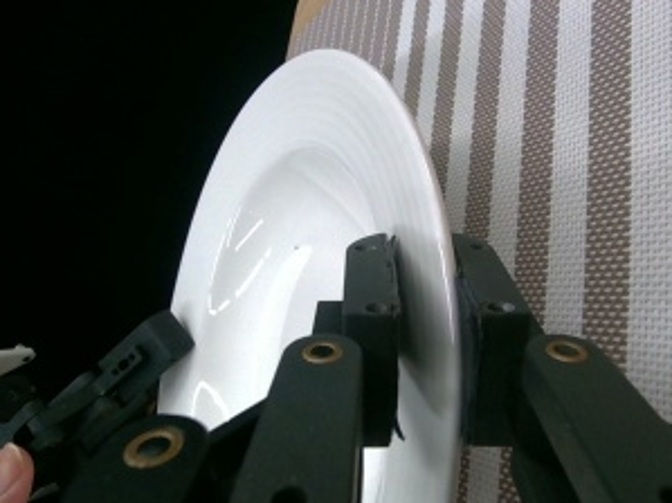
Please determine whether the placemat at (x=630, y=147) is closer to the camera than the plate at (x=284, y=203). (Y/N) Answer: Y
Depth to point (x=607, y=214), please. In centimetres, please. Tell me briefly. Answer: Looks like 11.6 centimeters.
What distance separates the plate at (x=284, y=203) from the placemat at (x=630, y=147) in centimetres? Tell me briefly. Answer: ~13.5 centimeters
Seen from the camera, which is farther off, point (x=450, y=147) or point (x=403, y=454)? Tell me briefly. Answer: Point (x=450, y=147) is farther.
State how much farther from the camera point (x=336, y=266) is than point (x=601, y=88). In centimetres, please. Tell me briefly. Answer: By about 6.3 centimeters.
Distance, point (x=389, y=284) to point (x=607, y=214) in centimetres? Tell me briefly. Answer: Best guess: 6.8 centimeters.
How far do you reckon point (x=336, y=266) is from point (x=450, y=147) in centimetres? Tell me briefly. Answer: Somewhere around 6.2 centimeters.
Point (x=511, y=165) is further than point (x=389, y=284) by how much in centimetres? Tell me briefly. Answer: Close to 6.4 centimeters.
